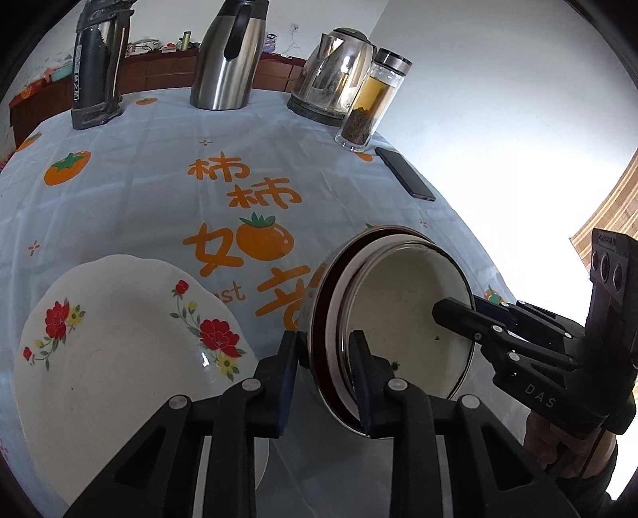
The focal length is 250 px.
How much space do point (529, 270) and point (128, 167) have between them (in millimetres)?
1690

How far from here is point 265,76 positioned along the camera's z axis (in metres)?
1.506

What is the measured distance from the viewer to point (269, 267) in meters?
0.209

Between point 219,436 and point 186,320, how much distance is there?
9.2 centimetres

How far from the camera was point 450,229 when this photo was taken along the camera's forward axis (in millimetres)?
388

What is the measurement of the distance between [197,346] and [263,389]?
7.1 centimetres

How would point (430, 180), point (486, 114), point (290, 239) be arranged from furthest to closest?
1. point (430, 180)
2. point (486, 114)
3. point (290, 239)

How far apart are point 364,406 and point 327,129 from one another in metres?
0.520

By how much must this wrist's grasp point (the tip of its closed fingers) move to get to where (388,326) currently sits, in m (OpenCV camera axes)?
(0.043, -0.002, 0.018)

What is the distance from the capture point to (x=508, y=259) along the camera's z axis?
3.841ft

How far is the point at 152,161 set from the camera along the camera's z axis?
234 mm

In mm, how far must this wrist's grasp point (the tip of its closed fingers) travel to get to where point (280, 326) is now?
61

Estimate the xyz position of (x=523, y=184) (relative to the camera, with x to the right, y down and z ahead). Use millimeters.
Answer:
(1165, -521, 988)

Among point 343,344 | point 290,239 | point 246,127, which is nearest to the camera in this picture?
point 343,344

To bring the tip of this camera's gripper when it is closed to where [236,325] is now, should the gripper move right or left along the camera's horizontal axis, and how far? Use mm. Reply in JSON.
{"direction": "left", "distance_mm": 46}

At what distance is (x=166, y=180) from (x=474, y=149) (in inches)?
65.91

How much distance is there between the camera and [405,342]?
0.498 feet

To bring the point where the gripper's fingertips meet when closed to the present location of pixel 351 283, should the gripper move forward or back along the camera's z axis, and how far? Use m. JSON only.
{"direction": "back", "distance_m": 0.019}

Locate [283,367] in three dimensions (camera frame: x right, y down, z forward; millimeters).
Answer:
(-15, 36, 89)

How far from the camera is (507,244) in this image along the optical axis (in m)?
1.162

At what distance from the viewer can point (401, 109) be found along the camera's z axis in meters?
1.642

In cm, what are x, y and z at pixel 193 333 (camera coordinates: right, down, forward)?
(-7.5, 3.4, 12.6)

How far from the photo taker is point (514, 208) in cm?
107.4

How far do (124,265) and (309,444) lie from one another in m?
0.171

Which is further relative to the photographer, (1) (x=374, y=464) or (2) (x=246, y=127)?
(2) (x=246, y=127)

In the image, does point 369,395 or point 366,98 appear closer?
point 369,395

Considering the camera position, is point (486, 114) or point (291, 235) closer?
point (291, 235)
